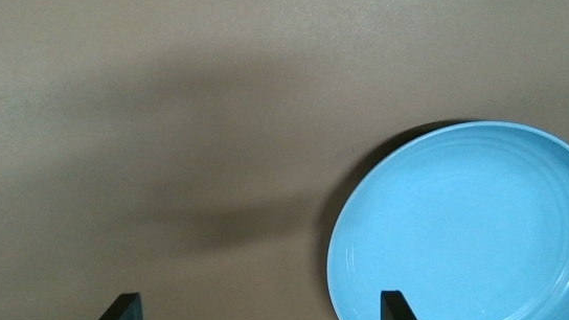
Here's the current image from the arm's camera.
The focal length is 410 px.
the blue plate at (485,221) left/right of gripper: Right.
fingertips to the blue plate along approach axis: 5 inches.
